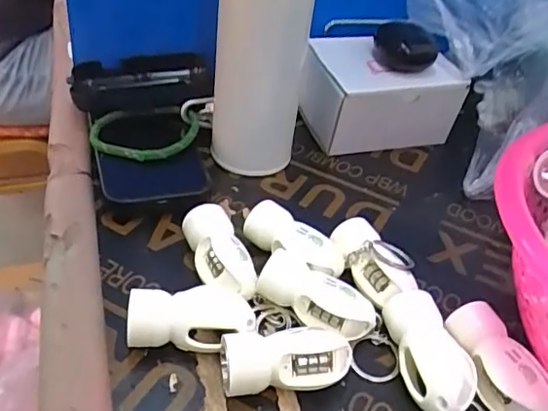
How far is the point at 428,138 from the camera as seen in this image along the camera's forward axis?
0.493 m

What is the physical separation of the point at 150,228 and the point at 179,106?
0.398 feet

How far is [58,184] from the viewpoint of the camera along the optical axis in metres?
0.380

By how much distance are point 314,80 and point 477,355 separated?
262 millimetres

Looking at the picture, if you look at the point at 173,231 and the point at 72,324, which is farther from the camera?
the point at 173,231

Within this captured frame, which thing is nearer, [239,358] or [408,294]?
[239,358]

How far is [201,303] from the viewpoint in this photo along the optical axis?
11.42 inches

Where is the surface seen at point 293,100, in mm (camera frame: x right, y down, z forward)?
(17, -91, 478)

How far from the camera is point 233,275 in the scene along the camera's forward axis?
309mm

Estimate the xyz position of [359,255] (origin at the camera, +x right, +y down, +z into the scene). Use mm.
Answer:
(52, 30, 334)

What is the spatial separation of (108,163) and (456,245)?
25.6cm

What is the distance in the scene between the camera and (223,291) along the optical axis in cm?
29.7

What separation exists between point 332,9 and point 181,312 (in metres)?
0.301

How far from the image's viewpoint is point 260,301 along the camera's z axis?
32.2 centimetres

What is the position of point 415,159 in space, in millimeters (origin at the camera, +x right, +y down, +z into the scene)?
(121, -40, 475)

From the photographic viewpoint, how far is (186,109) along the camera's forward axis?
0.440 m

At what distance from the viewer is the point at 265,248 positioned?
34.9 cm

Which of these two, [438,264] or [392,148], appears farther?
[392,148]

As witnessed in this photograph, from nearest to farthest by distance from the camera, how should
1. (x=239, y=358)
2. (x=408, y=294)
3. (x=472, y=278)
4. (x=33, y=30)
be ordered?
(x=239, y=358), (x=408, y=294), (x=472, y=278), (x=33, y=30)

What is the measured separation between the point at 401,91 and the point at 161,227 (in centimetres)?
21.6

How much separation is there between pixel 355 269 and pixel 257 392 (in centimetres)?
10.1

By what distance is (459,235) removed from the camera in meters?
0.399

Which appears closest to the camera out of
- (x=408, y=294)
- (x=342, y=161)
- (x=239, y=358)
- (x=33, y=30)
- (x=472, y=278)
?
(x=239, y=358)
